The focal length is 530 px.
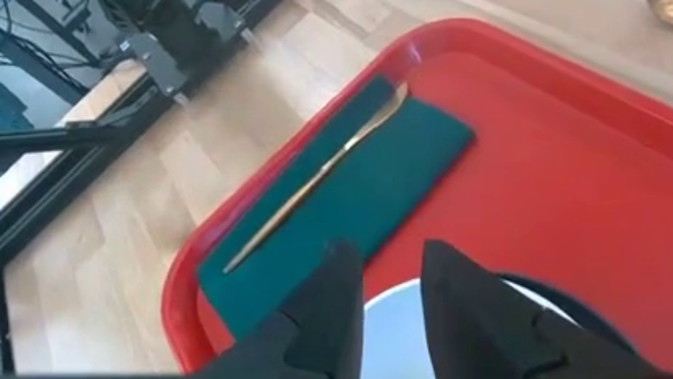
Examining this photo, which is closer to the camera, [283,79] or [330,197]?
[330,197]

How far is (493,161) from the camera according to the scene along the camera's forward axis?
379 mm

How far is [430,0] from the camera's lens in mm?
504

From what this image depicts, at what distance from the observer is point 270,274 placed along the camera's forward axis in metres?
0.418

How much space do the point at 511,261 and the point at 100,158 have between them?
1.621ft

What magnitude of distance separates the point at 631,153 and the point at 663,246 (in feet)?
0.219

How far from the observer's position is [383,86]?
1.515 ft

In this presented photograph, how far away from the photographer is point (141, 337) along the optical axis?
0.464 m

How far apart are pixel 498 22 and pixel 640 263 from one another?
9.54 inches

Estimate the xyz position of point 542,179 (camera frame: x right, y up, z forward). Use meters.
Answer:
(0.139, 0.007, 0.353)

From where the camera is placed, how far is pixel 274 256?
0.425 m

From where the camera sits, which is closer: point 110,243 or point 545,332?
point 545,332

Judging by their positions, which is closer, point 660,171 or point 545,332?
point 545,332

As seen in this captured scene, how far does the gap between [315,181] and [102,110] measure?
41.7 centimetres

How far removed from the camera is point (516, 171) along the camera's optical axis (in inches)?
14.41

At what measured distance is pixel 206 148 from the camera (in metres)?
0.560

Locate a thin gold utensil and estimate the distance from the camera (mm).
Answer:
[319,178], 445 mm

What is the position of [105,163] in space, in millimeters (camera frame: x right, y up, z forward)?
(-274, 32, 632)
